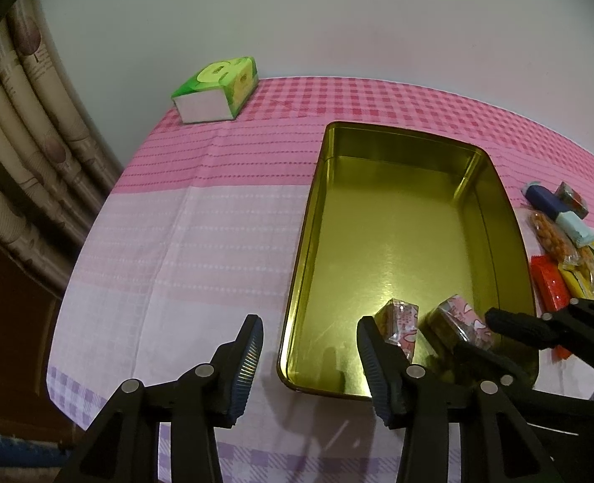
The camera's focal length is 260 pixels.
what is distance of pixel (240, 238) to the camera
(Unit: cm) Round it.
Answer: Around 23 centimeters.
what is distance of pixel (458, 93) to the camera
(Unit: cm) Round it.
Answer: Around 37 centimeters.
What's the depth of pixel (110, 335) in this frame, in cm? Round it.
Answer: Depth: 19 centimeters.
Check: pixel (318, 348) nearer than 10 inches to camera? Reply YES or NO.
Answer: YES
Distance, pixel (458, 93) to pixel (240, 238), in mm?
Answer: The distance is about 492 millimeters.
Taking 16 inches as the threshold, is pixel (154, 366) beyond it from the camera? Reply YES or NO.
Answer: NO
